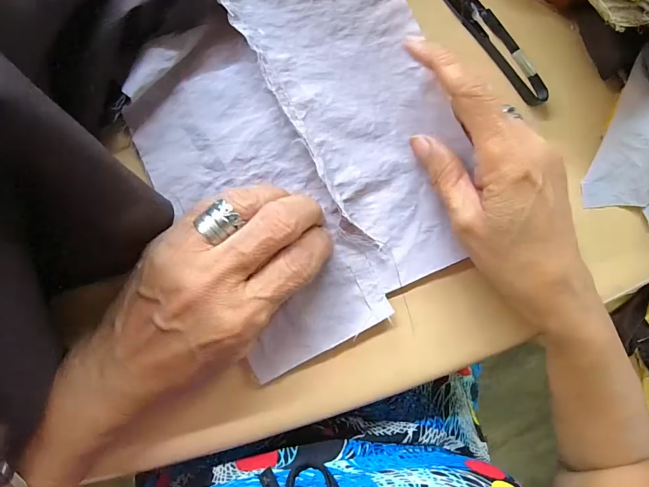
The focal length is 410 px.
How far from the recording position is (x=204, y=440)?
20.5 centimetres

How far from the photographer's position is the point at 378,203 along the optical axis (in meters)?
0.21

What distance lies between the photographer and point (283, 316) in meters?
0.20

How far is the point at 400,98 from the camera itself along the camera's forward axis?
0.20m

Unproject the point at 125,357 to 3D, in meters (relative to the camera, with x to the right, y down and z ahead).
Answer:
(-0.084, 0.046, 0.152)

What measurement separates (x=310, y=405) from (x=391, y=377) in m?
0.05

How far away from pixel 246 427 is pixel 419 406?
0.425 ft

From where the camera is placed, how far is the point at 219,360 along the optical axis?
0.16m

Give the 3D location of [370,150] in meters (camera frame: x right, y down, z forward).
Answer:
(0.023, -0.048, 0.205)

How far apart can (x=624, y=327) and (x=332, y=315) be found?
76.9cm

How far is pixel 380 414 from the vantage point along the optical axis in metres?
0.25

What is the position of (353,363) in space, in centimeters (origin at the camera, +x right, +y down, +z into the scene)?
(1.6, 6.3, 20.9)

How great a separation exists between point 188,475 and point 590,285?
0.28 meters

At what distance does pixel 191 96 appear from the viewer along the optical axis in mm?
191

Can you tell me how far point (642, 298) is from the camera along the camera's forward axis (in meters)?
0.61

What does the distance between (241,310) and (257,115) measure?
9.9 centimetres

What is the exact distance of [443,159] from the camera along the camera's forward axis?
184 mm
